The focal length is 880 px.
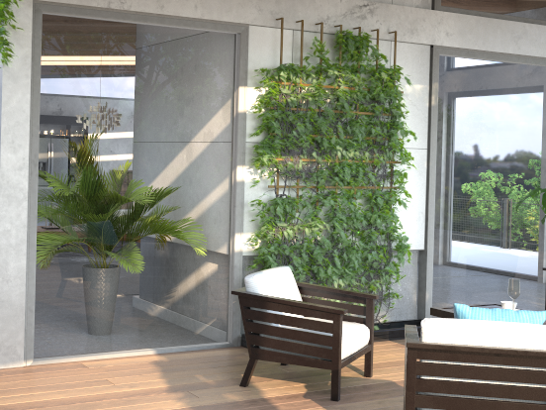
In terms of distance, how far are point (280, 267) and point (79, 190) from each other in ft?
5.27

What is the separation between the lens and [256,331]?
5962mm

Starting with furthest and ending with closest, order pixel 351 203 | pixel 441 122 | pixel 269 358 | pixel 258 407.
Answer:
pixel 441 122 → pixel 351 203 → pixel 269 358 → pixel 258 407

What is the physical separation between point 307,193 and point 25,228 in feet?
8.15

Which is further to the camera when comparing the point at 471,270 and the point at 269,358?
the point at 471,270

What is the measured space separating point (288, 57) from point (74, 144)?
2025 millimetres

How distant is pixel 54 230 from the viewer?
21.1 feet

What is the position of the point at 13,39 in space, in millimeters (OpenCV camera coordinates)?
(-1851, -1181, 6118)

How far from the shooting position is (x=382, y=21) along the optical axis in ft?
25.8

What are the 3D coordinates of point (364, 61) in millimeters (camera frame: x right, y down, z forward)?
(777, -1218, 7479)

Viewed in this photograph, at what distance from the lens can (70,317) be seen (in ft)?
21.5

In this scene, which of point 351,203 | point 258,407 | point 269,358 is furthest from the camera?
point 351,203

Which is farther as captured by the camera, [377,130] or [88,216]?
[377,130]

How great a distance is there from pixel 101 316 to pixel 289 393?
166 cm

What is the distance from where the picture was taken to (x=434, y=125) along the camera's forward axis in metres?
8.28

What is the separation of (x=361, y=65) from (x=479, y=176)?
1857 millimetres

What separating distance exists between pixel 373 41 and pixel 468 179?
1.73 m

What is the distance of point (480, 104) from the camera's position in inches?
340

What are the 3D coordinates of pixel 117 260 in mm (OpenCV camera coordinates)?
(-1198, 429, 6712)

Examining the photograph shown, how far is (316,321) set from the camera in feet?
19.0

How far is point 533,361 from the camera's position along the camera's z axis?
4477 mm

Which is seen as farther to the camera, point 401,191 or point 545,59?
point 545,59

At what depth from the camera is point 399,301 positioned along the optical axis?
8301mm
